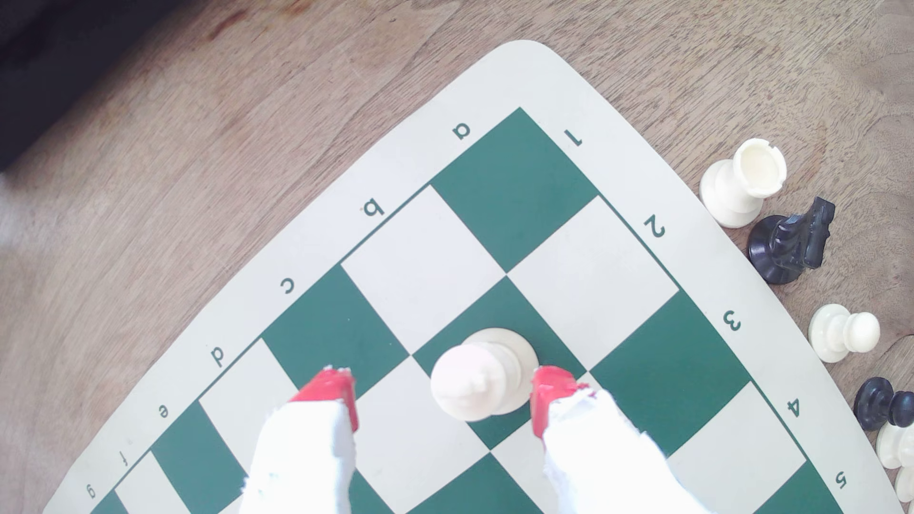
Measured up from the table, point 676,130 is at 0 centimeters.
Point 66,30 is 5 centimeters above the table.
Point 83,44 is 4 centimeters above the table.
